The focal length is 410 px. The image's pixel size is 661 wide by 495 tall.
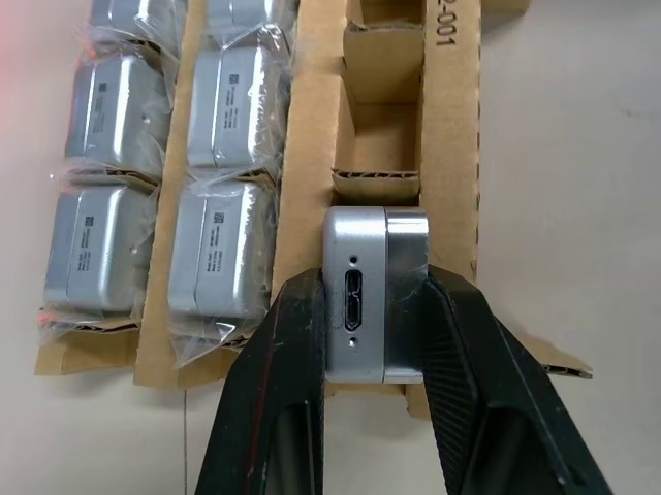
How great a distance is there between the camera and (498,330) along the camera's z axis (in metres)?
0.069

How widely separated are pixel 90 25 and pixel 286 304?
0.134 metres

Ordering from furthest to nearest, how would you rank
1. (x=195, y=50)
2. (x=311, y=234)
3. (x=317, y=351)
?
1. (x=195, y=50)
2. (x=311, y=234)
3. (x=317, y=351)

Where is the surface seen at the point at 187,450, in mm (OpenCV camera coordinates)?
(-56, 79, 159)

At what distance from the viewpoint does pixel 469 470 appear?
6.4cm

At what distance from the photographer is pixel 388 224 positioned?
92 mm

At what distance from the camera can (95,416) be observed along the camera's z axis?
0.549 feet

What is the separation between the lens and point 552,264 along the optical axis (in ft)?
0.479

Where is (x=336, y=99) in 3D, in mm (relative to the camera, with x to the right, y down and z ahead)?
(2, -48, 130)

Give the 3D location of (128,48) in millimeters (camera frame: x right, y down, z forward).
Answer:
(-70, -69, 138)

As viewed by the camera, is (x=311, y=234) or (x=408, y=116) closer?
(x=311, y=234)

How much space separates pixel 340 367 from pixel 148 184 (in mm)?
92

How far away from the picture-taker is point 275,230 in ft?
0.413

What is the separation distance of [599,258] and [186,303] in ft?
0.460

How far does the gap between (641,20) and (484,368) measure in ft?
0.564

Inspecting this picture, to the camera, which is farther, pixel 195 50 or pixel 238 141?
pixel 195 50

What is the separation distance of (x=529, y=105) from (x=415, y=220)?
0.100m

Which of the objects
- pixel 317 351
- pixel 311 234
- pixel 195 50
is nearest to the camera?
pixel 317 351

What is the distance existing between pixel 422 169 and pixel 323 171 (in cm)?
3.0

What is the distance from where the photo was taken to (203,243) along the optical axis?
11.5 cm

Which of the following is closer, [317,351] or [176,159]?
[317,351]

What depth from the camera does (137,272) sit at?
0.430ft

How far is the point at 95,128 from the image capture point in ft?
0.435
